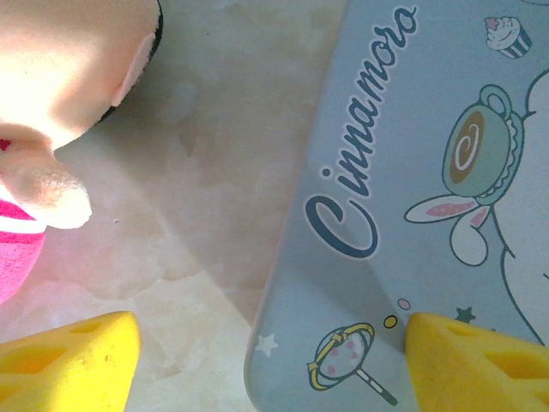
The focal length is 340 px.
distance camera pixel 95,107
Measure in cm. 13.2 cm.
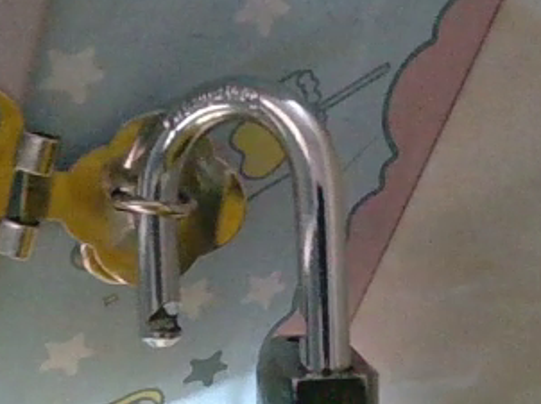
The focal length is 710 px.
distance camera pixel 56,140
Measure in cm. 7.9 cm.
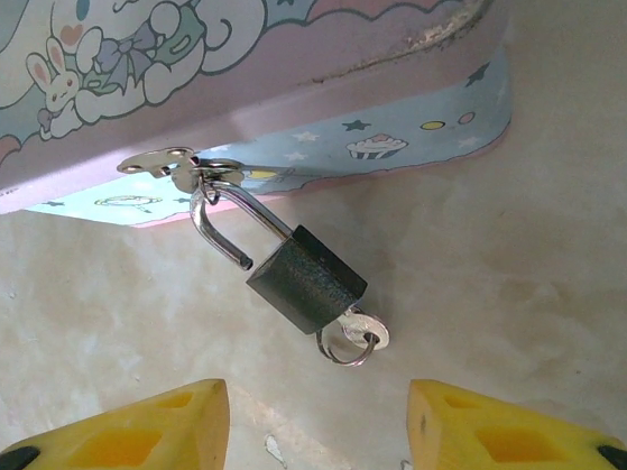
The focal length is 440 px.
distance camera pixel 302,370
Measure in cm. 15.9 cm.
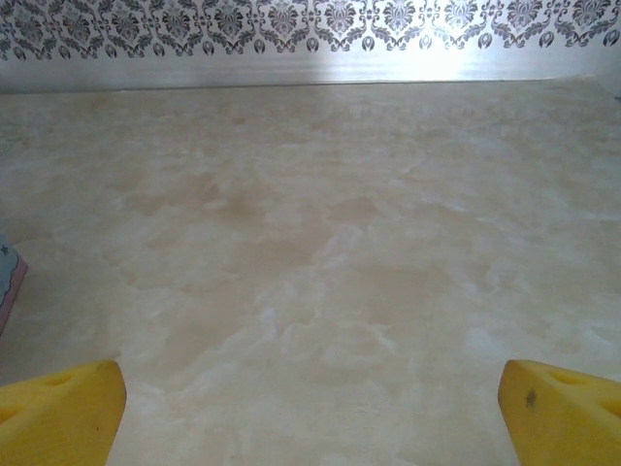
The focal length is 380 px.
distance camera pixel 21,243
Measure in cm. 27.2 cm.
